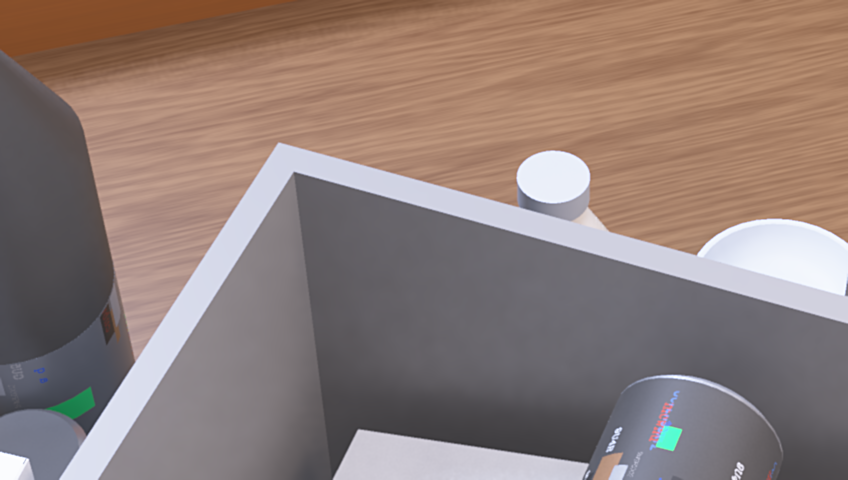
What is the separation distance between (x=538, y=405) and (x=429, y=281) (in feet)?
0.25

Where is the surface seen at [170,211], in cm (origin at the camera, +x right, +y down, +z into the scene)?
(-13.5, -1.5, 114.4)

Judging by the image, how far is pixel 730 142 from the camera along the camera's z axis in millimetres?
1161

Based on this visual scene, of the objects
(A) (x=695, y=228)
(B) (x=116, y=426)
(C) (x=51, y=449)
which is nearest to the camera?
(B) (x=116, y=426)

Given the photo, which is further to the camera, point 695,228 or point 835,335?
point 695,228

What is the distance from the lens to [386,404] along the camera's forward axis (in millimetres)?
938

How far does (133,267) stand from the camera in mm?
1118

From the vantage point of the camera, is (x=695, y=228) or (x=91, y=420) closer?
(x=91, y=420)

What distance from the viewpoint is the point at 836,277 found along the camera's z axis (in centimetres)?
108.1

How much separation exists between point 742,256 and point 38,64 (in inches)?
16.55

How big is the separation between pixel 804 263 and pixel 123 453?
44.8 cm

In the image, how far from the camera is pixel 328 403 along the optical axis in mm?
955

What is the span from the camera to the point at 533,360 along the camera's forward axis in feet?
2.87

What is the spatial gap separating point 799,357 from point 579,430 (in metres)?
0.12

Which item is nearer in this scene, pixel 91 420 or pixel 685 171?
pixel 91 420

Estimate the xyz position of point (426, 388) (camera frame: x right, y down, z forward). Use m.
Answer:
(0.001, 0.063, 0.918)

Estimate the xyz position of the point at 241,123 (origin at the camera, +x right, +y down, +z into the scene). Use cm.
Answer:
(-10.1, -6.4, 118.8)

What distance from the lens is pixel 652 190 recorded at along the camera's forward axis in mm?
1139

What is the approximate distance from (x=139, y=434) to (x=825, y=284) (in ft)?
1.43

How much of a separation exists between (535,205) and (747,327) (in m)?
0.12

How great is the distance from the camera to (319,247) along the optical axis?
0.88 m

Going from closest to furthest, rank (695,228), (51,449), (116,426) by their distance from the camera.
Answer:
(116,426) → (51,449) → (695,228)

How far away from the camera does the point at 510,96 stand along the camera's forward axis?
119.3 centimetres
